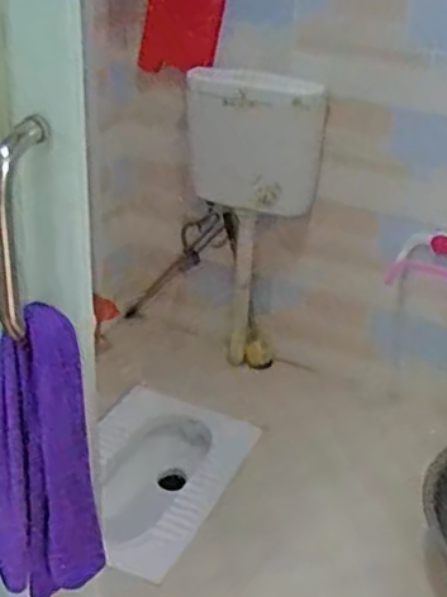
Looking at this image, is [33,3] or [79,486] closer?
[33,3]

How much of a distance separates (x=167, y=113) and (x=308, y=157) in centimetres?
37.6

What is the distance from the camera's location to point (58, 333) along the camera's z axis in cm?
83.1

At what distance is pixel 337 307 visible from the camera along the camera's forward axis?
2064 millimetres

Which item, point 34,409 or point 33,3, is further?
point 34,409

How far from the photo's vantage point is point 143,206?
2060 mm

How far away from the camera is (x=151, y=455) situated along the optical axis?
1979 millimetres

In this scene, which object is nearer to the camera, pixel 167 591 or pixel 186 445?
pixel 167 591

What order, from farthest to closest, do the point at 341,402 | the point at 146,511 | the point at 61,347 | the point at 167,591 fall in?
the point at 341,402, the point at 146,511, the point at 167,591, the point at 61,347

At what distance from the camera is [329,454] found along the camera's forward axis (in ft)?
6.84

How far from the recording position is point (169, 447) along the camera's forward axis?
6.574 feet

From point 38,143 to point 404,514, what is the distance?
1400 mm

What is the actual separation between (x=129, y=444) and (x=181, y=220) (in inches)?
23.94

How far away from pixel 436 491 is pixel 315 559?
342mm

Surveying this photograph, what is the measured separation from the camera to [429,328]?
1960mm

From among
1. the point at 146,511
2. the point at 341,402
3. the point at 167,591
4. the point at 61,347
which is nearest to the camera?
the point at 61,347

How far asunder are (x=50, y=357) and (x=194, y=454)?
1.17 m

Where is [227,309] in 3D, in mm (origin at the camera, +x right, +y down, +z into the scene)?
(13, 27, 2179)

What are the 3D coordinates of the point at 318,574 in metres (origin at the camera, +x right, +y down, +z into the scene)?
(0.207, 0.585, 1.655)

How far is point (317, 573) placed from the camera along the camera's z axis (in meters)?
1.66

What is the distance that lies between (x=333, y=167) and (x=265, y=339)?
0.57 m

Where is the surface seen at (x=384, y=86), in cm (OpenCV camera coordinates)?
(40.3, -53.2, 178.8)

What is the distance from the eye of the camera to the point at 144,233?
6.920 ft
